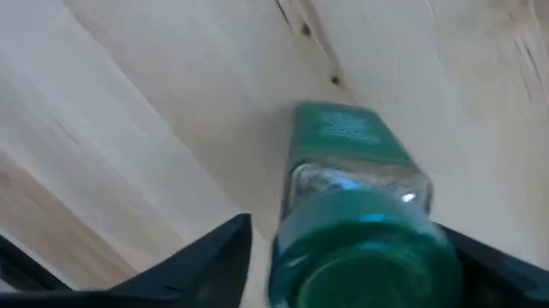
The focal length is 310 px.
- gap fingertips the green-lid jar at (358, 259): 1.7 inches
